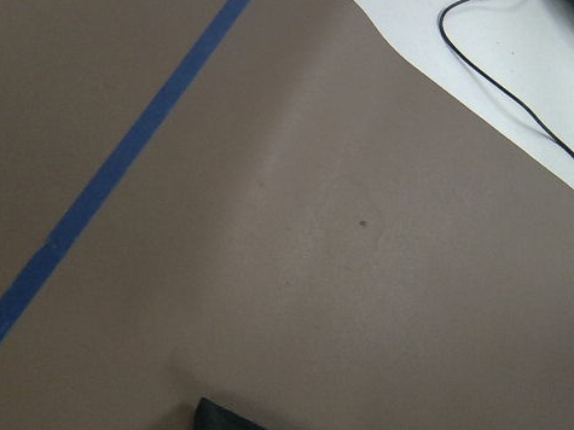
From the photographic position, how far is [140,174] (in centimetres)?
25.5

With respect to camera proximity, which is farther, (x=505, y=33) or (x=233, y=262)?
(x=505, y=33)

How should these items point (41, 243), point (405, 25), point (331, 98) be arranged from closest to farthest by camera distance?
1. point (41, 243)
2. point (331, 98)
3. point (405, 25)

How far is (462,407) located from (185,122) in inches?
7.91

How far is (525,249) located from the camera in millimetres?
347

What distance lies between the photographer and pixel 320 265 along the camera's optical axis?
0.927 feet

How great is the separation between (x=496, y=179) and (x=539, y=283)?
0.067 metres

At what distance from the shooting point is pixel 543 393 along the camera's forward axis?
0.319 meters

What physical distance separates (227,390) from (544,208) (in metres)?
0.238

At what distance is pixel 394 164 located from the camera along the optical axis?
0.322m

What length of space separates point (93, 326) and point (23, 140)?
0.280 feet

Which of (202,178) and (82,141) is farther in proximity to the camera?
(202,178)

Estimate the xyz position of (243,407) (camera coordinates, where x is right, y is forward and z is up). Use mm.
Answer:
(-19, 245, -83)

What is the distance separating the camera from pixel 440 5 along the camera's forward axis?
1.798 feet

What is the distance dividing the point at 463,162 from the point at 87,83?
22.1cm

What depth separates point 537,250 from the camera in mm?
351

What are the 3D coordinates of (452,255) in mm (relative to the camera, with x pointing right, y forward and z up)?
(93, 321, -23)

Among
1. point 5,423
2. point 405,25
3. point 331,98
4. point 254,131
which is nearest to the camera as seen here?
point 5,423

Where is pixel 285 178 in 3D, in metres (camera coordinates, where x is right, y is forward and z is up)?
(-0.001, 0.288, 0.019)

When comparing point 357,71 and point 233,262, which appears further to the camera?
point 357,71

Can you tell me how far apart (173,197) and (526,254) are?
0.217 meters

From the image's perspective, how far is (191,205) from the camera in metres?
0.261

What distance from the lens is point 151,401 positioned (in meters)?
0.230
